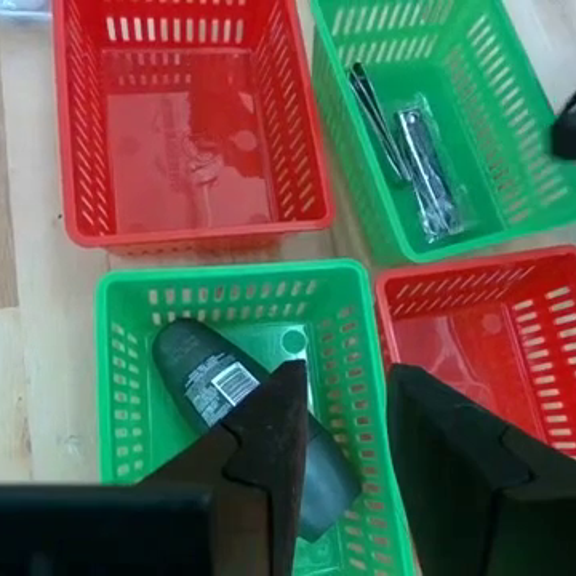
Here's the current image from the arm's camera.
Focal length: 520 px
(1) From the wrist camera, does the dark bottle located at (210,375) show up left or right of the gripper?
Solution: Left
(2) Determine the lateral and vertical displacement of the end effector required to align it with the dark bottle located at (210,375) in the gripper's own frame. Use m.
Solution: Left: 0.050 metres and down: 0.059 metres
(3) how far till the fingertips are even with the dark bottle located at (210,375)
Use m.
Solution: 0.105 metres
